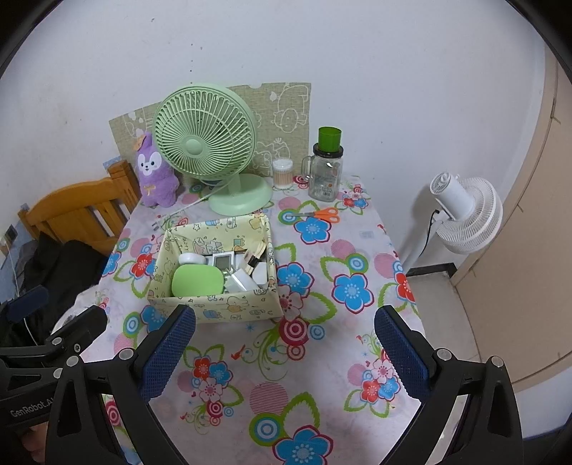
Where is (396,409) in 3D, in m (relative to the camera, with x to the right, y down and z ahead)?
(0.175, 0.257, 0.238)

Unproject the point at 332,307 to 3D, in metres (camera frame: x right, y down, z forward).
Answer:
(0.084, 0.109, 0.368)

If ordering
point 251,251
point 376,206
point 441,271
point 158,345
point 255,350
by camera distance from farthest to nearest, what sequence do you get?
1. point 441,271
2. point 376,206
3. point 251,251
4. point 255,350
5. point 158,345

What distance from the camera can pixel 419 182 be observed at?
686 mm

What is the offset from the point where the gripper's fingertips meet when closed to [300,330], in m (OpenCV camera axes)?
(0.025, 0.104, 0.214)

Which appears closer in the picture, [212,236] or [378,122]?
[212,236]

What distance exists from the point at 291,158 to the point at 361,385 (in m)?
0.59

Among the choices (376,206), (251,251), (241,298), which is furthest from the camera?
(376,206)

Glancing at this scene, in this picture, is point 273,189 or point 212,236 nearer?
point 212,236

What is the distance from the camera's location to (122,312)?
0.35 m

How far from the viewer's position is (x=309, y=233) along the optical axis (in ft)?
1.59

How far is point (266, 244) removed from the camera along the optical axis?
0.36 meters

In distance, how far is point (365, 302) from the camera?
371mm

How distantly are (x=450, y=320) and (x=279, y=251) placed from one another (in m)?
1.25

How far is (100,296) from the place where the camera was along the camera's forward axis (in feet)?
1.23

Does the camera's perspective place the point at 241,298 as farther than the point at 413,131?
No

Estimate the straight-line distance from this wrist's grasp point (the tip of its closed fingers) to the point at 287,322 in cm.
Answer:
24.3

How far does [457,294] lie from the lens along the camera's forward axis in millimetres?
1111

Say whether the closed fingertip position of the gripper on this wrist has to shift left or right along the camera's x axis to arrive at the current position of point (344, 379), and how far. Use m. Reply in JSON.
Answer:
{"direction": "right", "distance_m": 0.092}

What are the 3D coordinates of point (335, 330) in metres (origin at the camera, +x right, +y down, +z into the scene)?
(0.084, 0.142, 0.340)

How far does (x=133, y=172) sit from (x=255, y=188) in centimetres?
42.6

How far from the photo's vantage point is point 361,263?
427 millimetres

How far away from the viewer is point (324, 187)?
0.52 metres

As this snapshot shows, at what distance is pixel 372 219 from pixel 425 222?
20.69 inches

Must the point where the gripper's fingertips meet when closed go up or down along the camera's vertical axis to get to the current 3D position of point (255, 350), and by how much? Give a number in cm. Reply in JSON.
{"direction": "down", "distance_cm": 13.3}

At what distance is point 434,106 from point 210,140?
25.87 inches

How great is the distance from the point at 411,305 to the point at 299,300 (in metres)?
0.22
